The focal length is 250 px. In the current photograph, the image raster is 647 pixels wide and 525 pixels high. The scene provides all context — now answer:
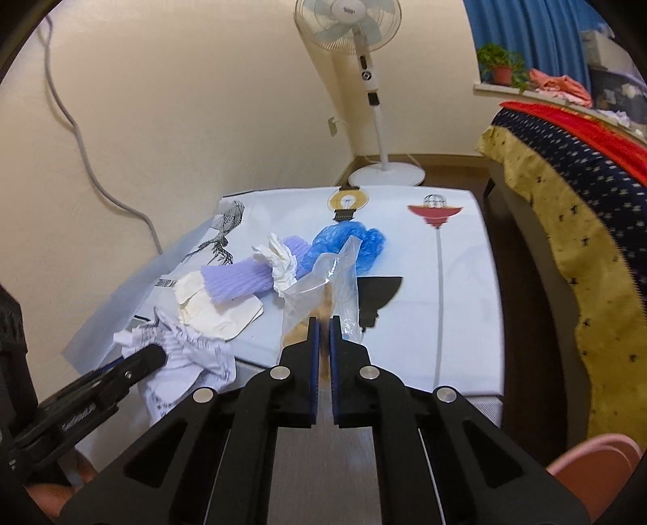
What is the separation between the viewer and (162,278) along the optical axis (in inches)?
14.30

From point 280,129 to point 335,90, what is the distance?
2.147ft

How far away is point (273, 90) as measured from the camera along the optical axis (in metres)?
0.62

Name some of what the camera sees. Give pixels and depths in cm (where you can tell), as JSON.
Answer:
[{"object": "standing fan", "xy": [364, 61], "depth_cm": 81.8}, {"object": "blue plastic cover", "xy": [372, 247], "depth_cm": 27.8}, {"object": "grey cable", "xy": [79, 135]}, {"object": "purple foam net", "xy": [243, 279]}, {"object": "white printed tablecloth", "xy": [457, 291], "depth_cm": 21.1}, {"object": "white crumpled tissue", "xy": [279, 263], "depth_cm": 24.8}]

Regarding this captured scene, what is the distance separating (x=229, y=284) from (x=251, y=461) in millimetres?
243

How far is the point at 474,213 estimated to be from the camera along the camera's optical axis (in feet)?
0.95

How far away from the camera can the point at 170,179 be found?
372mm

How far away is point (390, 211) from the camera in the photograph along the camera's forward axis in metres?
0.34

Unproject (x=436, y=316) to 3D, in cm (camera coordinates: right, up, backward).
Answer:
(9.9, -4.5, -19.9)

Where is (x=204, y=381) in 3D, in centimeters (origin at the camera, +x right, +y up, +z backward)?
(-9.2, -9.0, -16.1)

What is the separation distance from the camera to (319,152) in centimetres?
95.8

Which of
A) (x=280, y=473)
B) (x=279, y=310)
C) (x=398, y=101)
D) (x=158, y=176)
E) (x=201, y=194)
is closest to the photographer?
(x=280, y=473)

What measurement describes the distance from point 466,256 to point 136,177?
1.599ft

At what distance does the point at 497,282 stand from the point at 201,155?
1.765 feet

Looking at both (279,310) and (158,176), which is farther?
(158,176)

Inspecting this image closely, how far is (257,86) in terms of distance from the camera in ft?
1.81

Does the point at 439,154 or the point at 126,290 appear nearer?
the point at 126,290

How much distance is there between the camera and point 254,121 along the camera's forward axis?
0.57 meters
